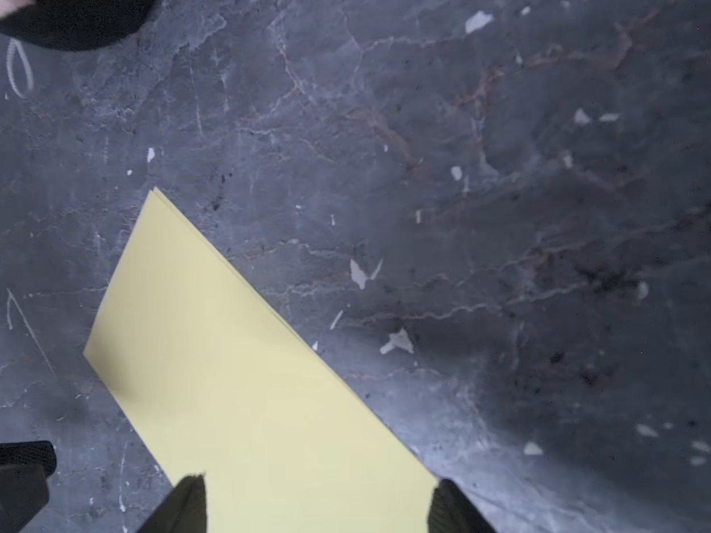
**Question:** How far ahead of the fingertips is the sheet at x=245, y=384, measured along the gripper's pointing direction? Reply in plain English.
**Answer:** The sheet at x=245, y=384 is 6.0cm ahead.

**Question:** How far left/right must the TCP travel to sit in line with the sheet at x=245, y=384? Reply in plain English.
**Answer:** Maybe 2.9cm left.

